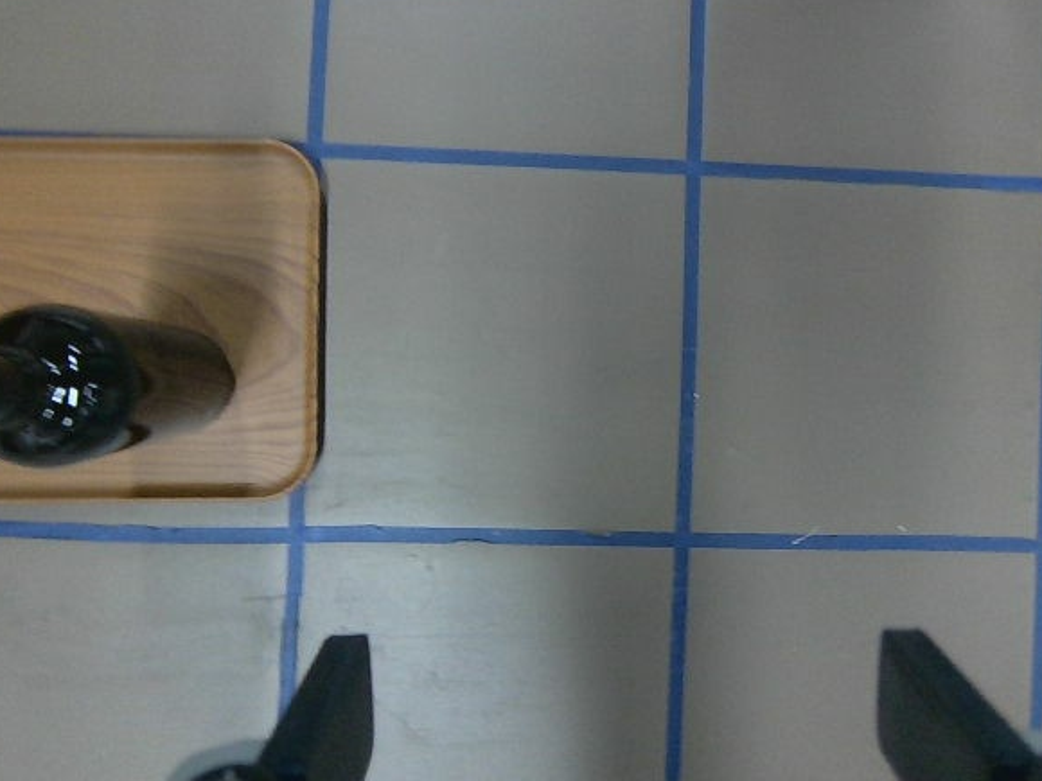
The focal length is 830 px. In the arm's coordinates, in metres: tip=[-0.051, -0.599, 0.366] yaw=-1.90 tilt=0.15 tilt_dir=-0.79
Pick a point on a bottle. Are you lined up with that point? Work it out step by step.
Bottle: pixel (76, 385)
Spot straight below the gripper: (535, 462)
Error right in the image ~ -0.207 m
Error up in the image ~ 0.052 m
Image right, in the arm's axes = (cos(yaw), sin(yaw)) = (cos(-1.90), sin(-1.90)) = (-0.323, -0.946)
Image up, in the arm's axes = (-sin(yaw), cos(yaw)) = (0.946, -0.323)
Move = error right * image right + error up * image up = -0.207 * (-0.323, -0.946) + 0.052 * (0.946, -0.323) = (0.116, 0.179) m
Goal = tip + move = (-0.051, -0.599) + (0.116, 0.179) = (0.065, -0.420) m
Length of the move = sqrt(0.116**2 + 0.179**2) = 0.213 m
Lined up (within 0.02 m)? 0.213 >= 0.02, so no
